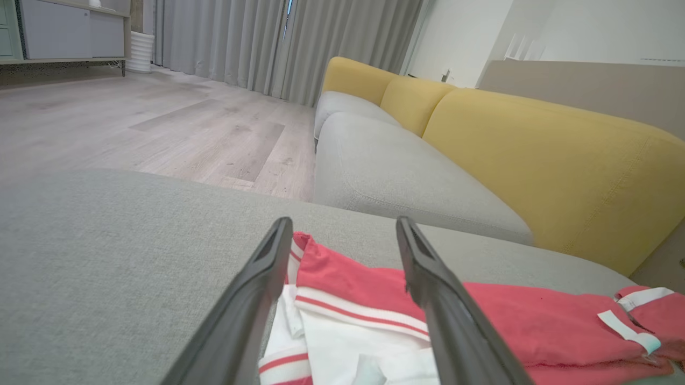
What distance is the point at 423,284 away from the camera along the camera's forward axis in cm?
7.8

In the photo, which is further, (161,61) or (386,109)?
(161,61)

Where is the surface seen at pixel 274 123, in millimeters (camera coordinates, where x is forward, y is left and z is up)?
(2246, 574, 584)

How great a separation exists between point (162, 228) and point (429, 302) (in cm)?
27.2

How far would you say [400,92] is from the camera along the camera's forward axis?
86.37 inches

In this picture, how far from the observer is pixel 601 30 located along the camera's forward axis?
124.9cm

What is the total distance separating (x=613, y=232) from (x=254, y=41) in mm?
3601

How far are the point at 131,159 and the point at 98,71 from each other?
1.906 m

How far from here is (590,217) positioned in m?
0.625

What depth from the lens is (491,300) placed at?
0.250 m

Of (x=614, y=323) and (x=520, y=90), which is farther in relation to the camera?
(x=520, y=90)

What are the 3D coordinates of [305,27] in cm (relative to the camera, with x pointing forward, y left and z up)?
(317.3, 44.3, 196.2)

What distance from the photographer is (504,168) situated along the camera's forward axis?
2.989 ft

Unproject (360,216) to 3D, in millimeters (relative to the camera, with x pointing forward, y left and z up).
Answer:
(413, -28, -38)

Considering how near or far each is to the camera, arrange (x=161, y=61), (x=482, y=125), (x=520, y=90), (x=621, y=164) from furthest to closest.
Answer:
(x=161, y=61)
(x=520, y=90)
(x=482, y=125)
(x=621, y=164)

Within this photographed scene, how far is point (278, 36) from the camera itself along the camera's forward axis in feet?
10.441

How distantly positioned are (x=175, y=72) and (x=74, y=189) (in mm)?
3573

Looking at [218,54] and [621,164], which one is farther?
[218,54]

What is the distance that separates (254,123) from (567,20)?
208.5 cm

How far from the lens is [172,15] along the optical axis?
117.14 inches

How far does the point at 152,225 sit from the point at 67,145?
1220mm

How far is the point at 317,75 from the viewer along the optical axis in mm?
3397

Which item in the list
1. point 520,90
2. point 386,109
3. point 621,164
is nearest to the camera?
point 621,164
